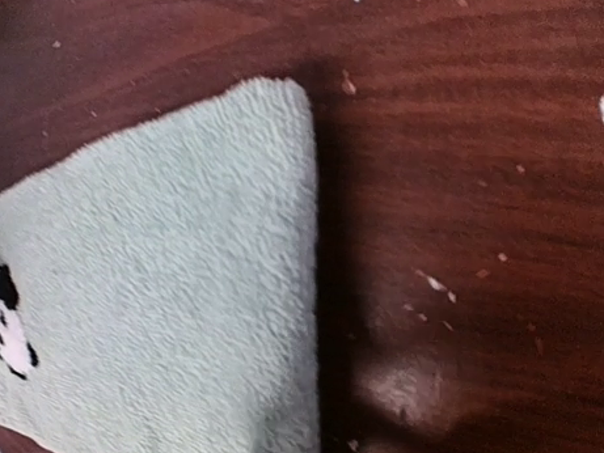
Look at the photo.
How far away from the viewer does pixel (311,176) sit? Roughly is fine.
10 cm
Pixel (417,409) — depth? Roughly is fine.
10 cm
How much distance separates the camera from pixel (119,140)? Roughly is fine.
13 cm
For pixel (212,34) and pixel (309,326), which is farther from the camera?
pixel (212,34)
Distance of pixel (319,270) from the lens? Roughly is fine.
11 cm
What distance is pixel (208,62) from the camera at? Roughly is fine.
13 cm
